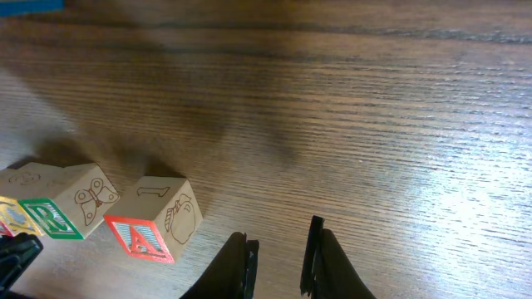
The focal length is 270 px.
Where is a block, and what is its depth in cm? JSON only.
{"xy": [154, 219], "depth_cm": 11.7}
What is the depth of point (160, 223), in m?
0.120
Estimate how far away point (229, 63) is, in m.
0.101
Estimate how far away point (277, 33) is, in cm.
9.0
